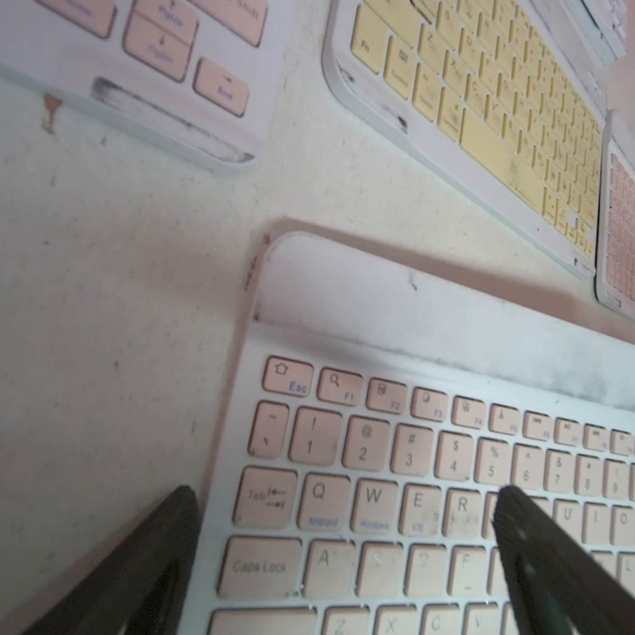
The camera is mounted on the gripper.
Project the fingertip-to-white keyboard seen at (162, 55) vector onto the approach axis: how long is it?
Estimated 44 mm.
Is the white keyboard seen at (162, 55) to the gripper's left or to its right?
Left.
What vertical correction in the tool frame aligns the tool tip with the white keyboard seen at (162, 55)?
Moving 98 mm up aligns it.
